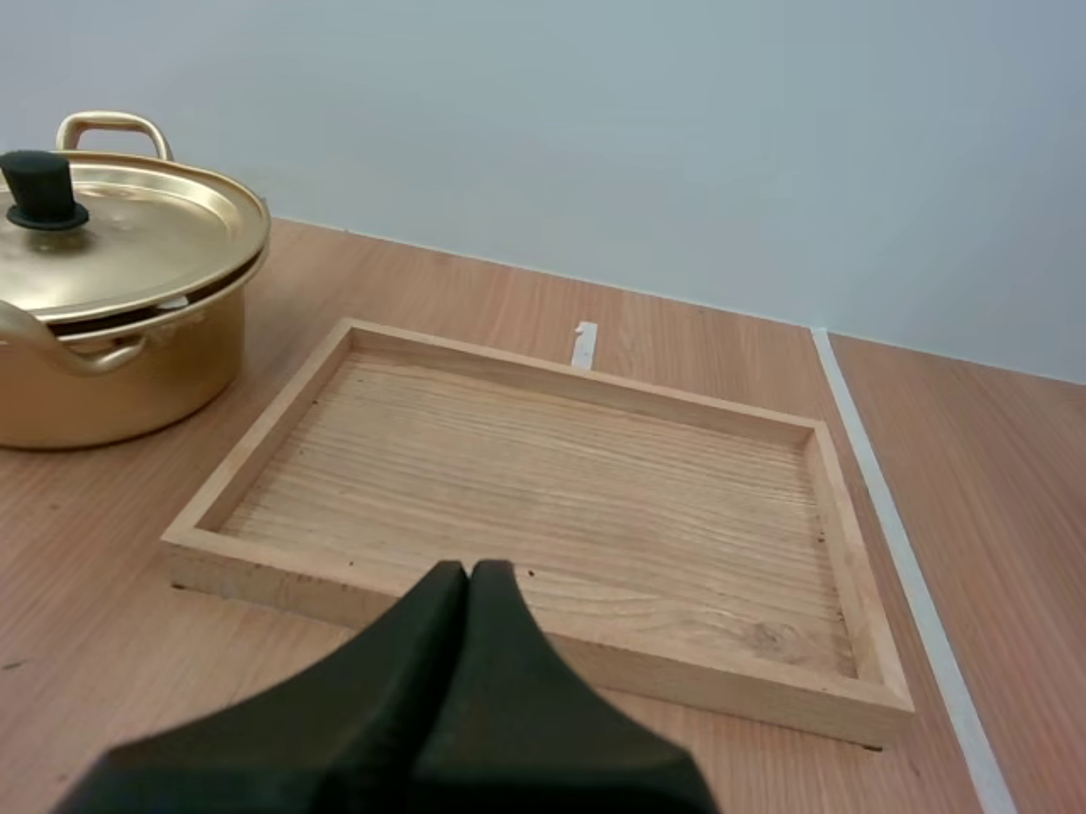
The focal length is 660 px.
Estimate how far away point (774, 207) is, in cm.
42.7
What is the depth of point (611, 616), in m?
0.246
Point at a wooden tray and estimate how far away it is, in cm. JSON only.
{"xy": [676, 526], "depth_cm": 28.7}
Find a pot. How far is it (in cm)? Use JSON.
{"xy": [129, 253], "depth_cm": 27.0}
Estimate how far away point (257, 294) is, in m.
0.396
